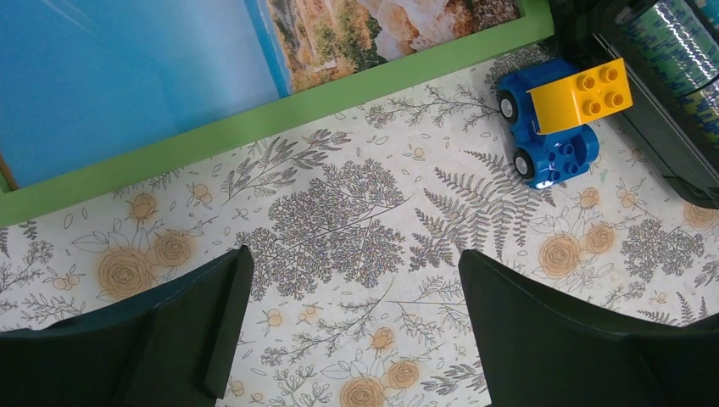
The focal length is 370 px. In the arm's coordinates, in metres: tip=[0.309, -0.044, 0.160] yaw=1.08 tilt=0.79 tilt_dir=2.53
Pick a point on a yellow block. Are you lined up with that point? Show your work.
Yellow block: pixel (577, 99)
Spot straight below the gripper: (336, 213)
Offset right in the picture ≈ 0.148 m
Offset up in the picture ≈ 0.080 m
Picture right, in the arm's axes = (cos(yaw), sin(yaw)) = (cos(1.08), sin(1.08)) = (0.471, 0.882)
Picture up, in the arm's axes = (-sin(yaw), cos(yaw)) = (-0.882, 0.471)
Move = offset right * picture right + offset up * picture up = 0.148 * (0.471, 0.882) + 0.080 * (-0.882, 0.471) = (-0.001, 0.168) m
New position = tip + move = (0.309, -0.044) + (-0.001, 0.168) = (0.308, 0.124) m
Length of the move = sqrt((-0.001)^2 + 0.168^2) = 0.168 m
Lined up (within 0.02 m)? 0.168 >= 0.02, so no
